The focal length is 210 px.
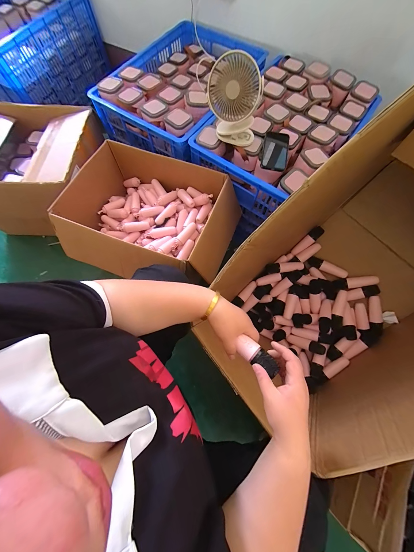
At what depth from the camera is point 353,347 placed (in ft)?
2.24

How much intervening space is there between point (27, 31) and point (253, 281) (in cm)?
135.4

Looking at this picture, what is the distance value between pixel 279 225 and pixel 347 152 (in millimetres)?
178

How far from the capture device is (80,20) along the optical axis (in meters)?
1.02

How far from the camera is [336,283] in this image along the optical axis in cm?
72.1

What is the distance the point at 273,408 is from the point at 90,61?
1727 millimetres

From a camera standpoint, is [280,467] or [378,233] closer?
[280,467]

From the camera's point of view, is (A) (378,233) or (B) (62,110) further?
(B) (62,110)

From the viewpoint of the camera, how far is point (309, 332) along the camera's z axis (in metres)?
0.72

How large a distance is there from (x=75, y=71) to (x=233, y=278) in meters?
1.36

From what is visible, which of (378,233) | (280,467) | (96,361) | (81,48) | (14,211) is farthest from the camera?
(81,48)

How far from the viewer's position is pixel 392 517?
1.429 feet

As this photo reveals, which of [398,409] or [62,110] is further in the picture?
[62,110]

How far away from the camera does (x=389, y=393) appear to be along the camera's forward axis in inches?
19.35

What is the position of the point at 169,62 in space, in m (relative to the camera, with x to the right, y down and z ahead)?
(-0.164, -0.923, 0.894)

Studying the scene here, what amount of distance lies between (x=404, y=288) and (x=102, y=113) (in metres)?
1.23

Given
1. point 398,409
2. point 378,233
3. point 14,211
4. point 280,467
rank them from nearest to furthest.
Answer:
point 280,467, point 398,409, point 378,233, point 14,211

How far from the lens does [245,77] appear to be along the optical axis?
0.55 m

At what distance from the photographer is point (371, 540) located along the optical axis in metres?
0.45

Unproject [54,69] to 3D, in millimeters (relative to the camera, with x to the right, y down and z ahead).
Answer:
(-722, -978, 975)

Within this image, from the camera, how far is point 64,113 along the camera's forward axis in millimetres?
777

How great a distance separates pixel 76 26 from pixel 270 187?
1.30 meters

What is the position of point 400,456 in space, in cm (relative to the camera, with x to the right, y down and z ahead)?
(34.4, 32.1, 36.6)
